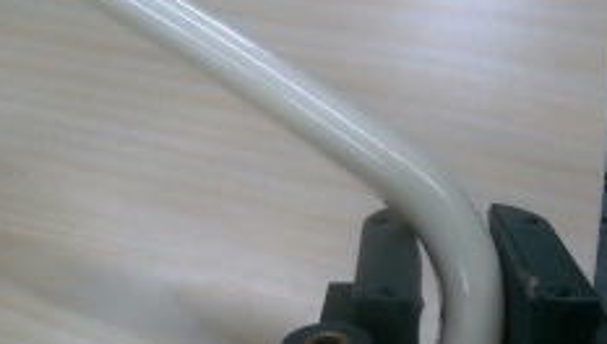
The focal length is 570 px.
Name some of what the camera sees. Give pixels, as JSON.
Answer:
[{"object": "cream tube", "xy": [238, 69]}]

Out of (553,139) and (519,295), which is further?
(553,139)

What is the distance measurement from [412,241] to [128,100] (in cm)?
18.1

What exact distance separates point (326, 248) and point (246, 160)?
49mm

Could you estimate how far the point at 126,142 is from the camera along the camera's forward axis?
231 millimetres

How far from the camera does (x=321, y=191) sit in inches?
7.96

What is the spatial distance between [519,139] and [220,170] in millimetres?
110

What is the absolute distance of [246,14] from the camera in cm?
26.3

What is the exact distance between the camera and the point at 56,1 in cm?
28.8

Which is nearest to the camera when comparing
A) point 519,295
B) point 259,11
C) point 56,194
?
point 519,295

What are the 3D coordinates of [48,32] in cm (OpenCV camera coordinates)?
(-11.0, -6.1, 27.7)

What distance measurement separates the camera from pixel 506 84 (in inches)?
8.50

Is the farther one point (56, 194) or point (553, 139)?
point (56, 194)

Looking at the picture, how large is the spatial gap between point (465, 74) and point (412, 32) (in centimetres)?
3.2

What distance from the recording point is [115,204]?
21.4cm

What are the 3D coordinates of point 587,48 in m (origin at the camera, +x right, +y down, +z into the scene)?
(0.116, -0.051, 0.219)

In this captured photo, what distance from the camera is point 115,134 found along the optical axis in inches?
9.23

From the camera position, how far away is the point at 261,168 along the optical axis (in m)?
0.212
